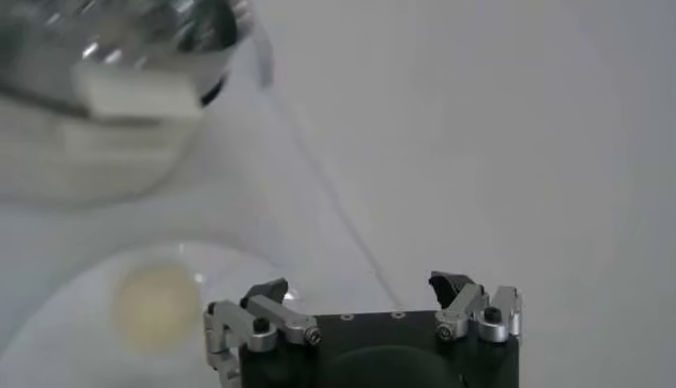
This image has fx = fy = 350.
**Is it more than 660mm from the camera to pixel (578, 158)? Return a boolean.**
false

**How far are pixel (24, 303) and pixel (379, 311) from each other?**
437mm

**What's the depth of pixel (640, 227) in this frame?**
361mm

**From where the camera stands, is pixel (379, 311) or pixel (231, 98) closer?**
pixel (379, 311)

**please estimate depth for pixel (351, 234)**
635mm

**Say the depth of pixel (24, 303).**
304mm

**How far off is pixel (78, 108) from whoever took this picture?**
281mm

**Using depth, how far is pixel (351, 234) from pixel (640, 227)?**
403mm

